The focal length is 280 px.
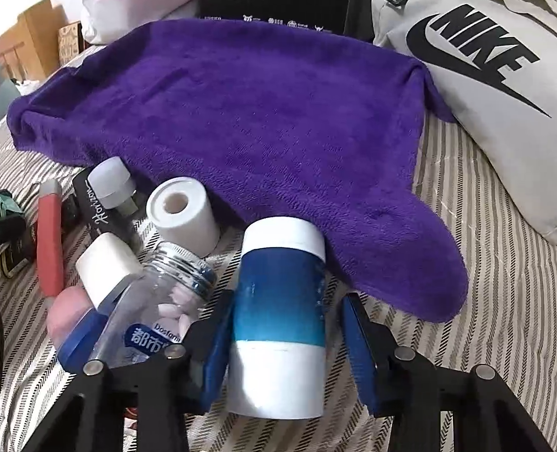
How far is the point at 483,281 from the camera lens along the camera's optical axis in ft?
0.42

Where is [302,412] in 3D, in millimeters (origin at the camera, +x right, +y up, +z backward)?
(7, -60, -76)

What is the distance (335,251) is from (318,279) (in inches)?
0.73

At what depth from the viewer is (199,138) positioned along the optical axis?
0.18m

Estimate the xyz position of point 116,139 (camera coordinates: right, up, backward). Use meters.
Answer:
(-0.091, 0.048, -0.133)

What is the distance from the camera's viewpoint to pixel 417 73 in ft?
0.61

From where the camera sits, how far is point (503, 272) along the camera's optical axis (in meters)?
0.13

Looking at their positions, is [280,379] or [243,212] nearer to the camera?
[280,379]

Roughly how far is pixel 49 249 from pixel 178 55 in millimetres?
248

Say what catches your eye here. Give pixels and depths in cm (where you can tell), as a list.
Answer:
- blue-and-white canister (280,324): 8.8 cm
- striped bedding (512,328): 11.2 cm
- clear bottle (161,310)

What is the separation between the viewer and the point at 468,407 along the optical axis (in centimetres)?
5.2

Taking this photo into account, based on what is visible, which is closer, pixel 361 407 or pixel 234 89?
pixel 361 407

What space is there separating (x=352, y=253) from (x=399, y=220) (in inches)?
0.92

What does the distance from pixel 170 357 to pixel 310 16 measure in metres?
0.35

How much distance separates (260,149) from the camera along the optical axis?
17.3 cm

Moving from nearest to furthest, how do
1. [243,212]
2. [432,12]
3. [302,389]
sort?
[302,389]
[243,212]
[432,12]

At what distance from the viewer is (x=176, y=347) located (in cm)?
7.7

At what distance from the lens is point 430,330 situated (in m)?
0.12
